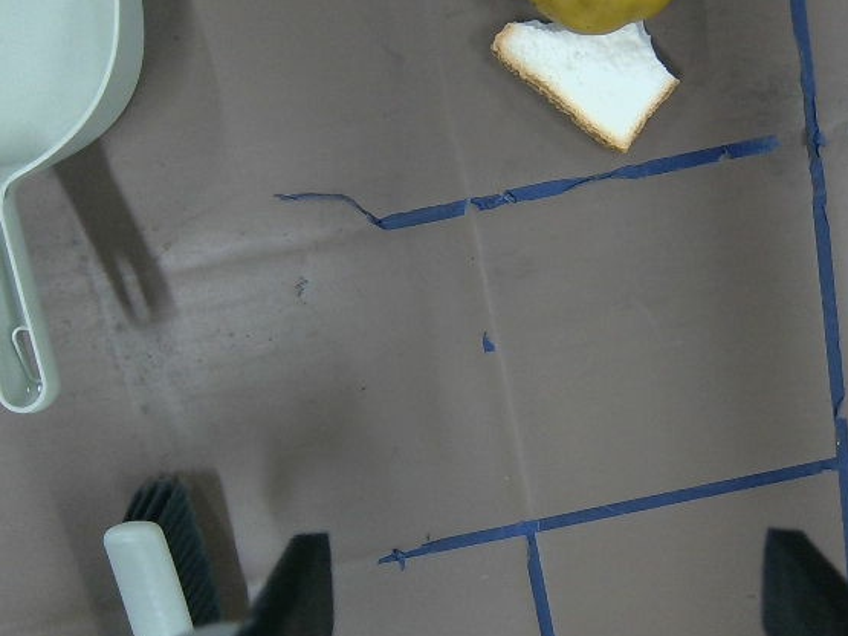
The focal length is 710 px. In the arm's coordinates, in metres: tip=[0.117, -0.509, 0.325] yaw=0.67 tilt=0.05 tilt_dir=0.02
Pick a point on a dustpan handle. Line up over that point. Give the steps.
Dustpan handle: pixel (28, 372)
Spot straight below the gripper: (491, 308)
Gap right in the image ≈ -0.269 m
Gap up in the image ≈ -0.015 m
Image right, in the arm's axes = (cos(yaw), sin(yaw)) = (cos(0.67), sin(0.67)) = (0.784, 0.621)
Image up, in the arm's axes = (-sin(yaw), cos(yaw)) = (-0.621, 0.784)
Move = gap right × image right + gap up × image up = -0.269 × (0.784, 0.621) + (-0.015) × (-0.621, 0.784) = (-0.202, -0.179) m
Target = tip + move = (0.117, -0.509) + (-0.202, -0.179) = (-0.085, -0.688) m
Distance to move = √((-0.202)² + (-0.179)²) = 0.270 m
Lined up to begin with (within 0.02 m)? 0.270 ≥ 0.02, so no
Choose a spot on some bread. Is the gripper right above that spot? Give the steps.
Bread: pixel (608, 81)
Spot straight below the gripper: (491, 308)
Gap right in the image ≈ 0.076 m
Gap up in the image ≈ 0.146 m
Image right, in the arm's axes = (cos(yaw), sin(yaw)) = (cos(0.67), sin(0.67)) = (0.784, 0.621)
Image up, in the arm's axes = (-sin(yaw), cos(yaw)) = (-0.621, 0.784)
Move = gap right × image right + gap up × image up = 0.076 × (0.784, 0.621) + 0.146 × (-0.621, 0.784) = (-0.031, 0.162) m
Target = tip + move = (0.117, -0.509) + (-0.031, 0.162) = (0.086, -0.347) m
Distance to move = √((-0.031)² + 0.162²) = 0.165 m
Lined up (within 0.02 m)? 0.165 ≥ 0.02, so no
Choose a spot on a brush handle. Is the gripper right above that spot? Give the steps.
Brush handle: pixel (144, 571)
Spot straight below the gripper: (491, 308)
Gap right in the image ≈ -0.228 m
Gap up in the image ≈ -0.154 m
Image right, in the arm's axes = (cos(yaw), sin(yaw)) = (cos(0.67), sin(0.67)) = (0.784, 0.621)
Image up, in the arm's axes = (-sin(yaw), cos(yaw)) = (-0.621, 0.784)
Move = gap right × image right + gap up × image up = -0.228 × (0.784, 0.621) + (-0.154) × (-0.621, 0.784) = (-0.083, -0.262) m
Target = tip + move = (0.117, -0.509) + (-0.083, -0.262) = (0.034, -0.771) m
Distance to move = √((-0.083)² + (-0.262)²) = 0.275 m
Lined up (within 0.02 m)? 0.275 ≥ 0.02, so no
